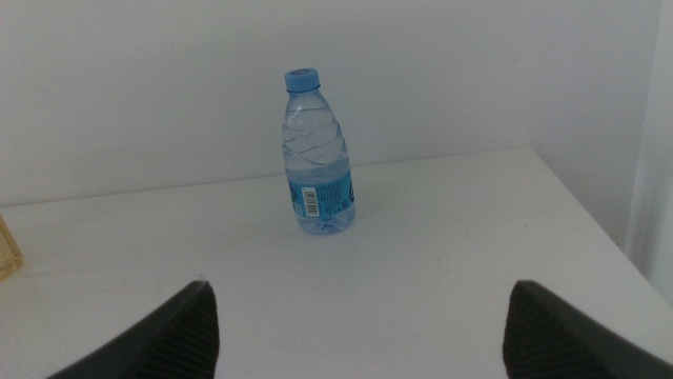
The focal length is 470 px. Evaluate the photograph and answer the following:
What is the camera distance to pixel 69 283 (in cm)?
47.3

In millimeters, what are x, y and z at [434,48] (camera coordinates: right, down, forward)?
(118, -167, 570)

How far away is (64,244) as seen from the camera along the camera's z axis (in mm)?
545

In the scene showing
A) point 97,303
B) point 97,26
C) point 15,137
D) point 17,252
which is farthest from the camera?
point 15,137

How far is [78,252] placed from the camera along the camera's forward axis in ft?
1.729

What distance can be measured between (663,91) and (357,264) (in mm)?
416

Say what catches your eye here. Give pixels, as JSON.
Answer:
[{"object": "water bottle", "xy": [314, 153]}]

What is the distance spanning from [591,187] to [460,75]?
0.246 metres

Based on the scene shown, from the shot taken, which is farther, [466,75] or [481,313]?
[466,75]

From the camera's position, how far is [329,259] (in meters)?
0.454

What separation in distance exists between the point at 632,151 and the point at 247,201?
1.638 feet

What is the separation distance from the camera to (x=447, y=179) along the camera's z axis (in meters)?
0.574

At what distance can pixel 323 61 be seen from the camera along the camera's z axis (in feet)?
1.915

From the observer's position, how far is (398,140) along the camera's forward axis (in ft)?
2.063

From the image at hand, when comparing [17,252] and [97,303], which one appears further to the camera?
[17,252]

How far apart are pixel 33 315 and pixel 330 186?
0.969ft

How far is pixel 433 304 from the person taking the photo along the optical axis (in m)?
0.375

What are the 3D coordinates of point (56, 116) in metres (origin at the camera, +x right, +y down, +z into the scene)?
(-0.371, -0.096, 0.634)
